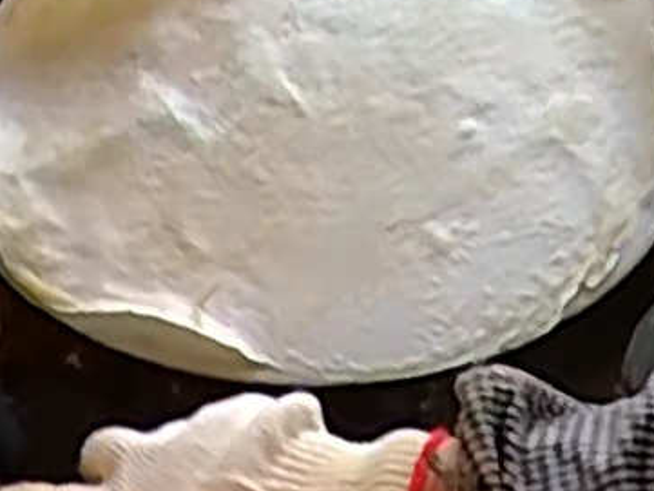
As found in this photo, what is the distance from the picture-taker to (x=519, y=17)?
2.565 ft

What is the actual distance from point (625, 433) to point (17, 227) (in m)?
0.348

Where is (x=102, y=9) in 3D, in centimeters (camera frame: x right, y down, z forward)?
(-13.1, -13.6, 77.2)

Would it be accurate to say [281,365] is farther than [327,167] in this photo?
No

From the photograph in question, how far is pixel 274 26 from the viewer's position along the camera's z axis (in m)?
0.772

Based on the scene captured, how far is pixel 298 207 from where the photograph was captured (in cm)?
65.8

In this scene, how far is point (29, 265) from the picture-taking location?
2.091 ft

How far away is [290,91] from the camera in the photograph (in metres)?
0.719

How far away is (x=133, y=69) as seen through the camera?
2.438ft

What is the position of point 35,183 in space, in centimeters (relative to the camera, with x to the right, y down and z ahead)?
(-14.8, -3.1, 67.0)

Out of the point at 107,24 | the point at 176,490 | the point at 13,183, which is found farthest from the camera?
the point at 107,24

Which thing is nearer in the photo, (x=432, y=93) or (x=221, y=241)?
(x=221, y=241)

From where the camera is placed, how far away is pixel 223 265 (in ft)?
2.089

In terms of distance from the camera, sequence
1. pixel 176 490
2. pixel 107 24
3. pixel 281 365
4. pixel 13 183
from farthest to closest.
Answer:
pixel 107 24 > pixel 13 183 > pixel 281 365 > pixel 176 490

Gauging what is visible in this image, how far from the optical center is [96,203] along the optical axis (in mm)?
667

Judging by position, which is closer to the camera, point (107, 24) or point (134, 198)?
point (134, 198)

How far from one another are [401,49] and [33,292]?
10.18 inches

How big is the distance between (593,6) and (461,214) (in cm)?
19.8

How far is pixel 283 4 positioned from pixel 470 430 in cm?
43.1

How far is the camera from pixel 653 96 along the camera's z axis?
27.87 inches

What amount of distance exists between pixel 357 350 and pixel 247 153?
0.460 ft

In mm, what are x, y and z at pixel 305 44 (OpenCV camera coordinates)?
(-12, -114, 754)

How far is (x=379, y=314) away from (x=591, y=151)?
0.528 feet
